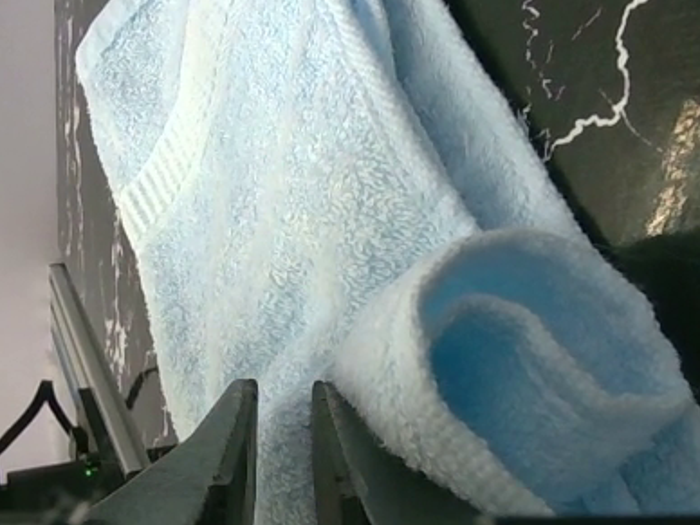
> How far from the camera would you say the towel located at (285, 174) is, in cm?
16.7 cm
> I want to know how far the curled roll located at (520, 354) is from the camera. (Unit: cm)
10.1 cm
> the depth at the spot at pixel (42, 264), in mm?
672 mm
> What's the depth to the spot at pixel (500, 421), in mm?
103 mm
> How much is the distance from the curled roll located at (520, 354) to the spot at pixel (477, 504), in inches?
0.9 in
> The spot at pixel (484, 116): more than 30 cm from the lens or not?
no
